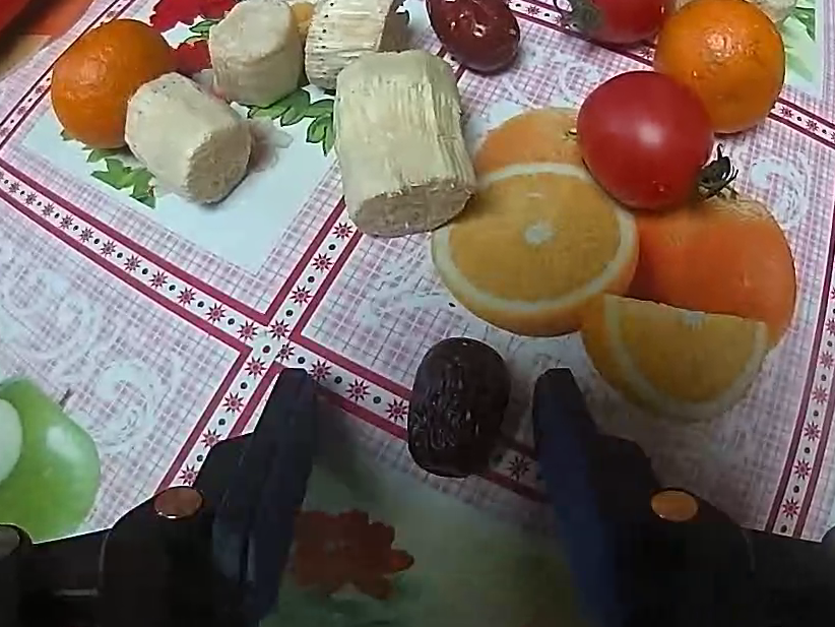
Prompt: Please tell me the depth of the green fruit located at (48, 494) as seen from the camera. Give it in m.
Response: about 0.115 m

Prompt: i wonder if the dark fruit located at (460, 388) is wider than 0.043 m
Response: no

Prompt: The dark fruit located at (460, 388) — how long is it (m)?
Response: about 0.027 m

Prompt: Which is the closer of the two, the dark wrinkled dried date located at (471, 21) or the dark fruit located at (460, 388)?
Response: the dark fruit

